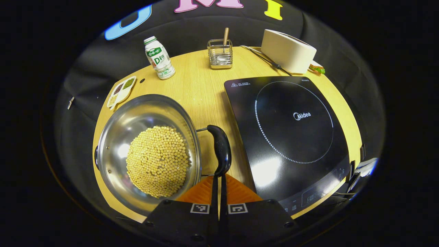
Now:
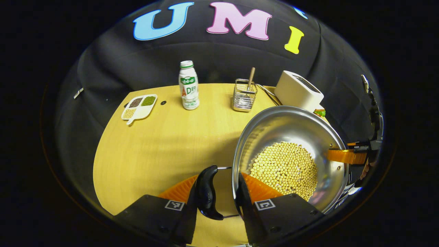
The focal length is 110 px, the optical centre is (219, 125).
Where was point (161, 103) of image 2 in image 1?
[140, 82]
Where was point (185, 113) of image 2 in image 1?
[161, 83]
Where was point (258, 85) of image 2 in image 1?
[242, 46]
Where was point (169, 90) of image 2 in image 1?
[148, 69]
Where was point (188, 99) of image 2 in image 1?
[159, 69]
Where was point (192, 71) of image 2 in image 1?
[157, 43]
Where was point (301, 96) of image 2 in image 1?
[290, 49]
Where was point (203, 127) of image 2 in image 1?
[178, 91]
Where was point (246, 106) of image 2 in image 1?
[225, 62]
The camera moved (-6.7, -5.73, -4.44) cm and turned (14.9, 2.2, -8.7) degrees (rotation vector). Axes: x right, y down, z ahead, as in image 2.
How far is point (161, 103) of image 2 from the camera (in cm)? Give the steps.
Same point in image 1: (140, 82)
Lens distortion: too large to triangulate
Depth by eye: about 42.5 cm
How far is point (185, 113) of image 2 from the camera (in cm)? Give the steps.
Same point in image 1: (161, 83)
Lens distortion: too large to triangulate
Depth by eye: about 39.1 cm
